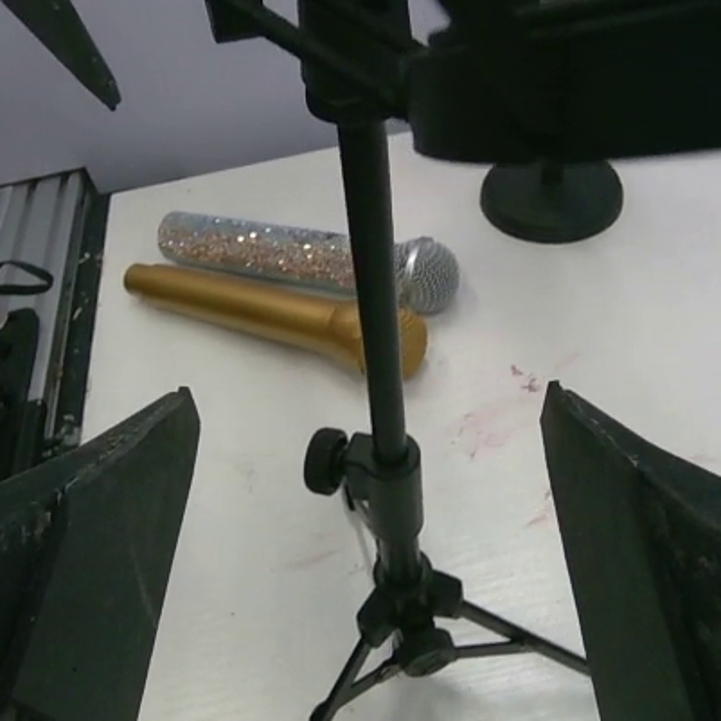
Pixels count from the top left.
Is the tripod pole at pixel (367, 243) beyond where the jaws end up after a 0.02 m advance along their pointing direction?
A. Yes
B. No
A
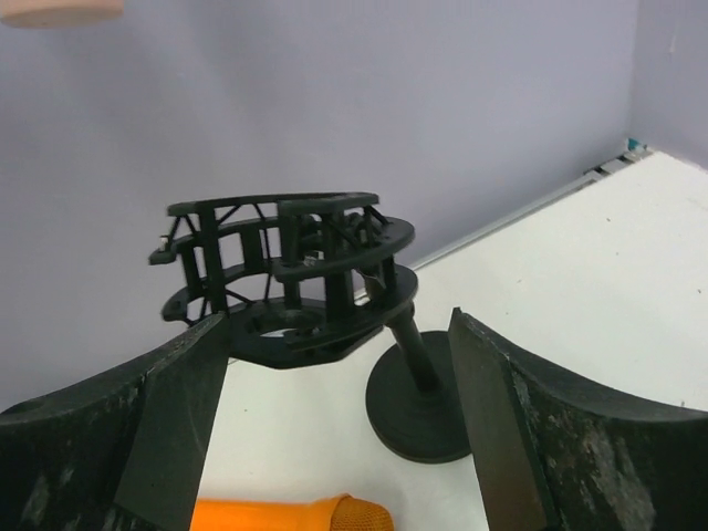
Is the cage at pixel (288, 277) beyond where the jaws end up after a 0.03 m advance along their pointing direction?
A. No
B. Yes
A
